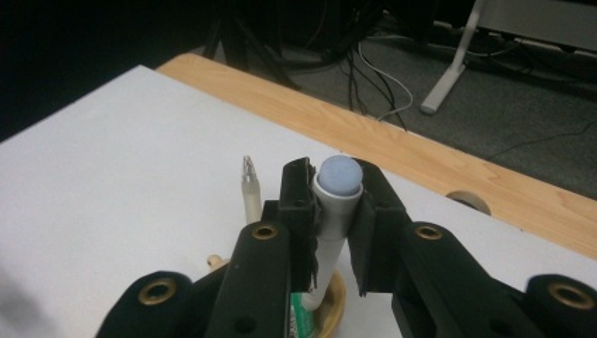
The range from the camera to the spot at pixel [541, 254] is 28.2 centimetres.
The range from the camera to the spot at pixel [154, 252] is 29.9 centimetres.
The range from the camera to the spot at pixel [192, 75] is 53.5 centimetres.
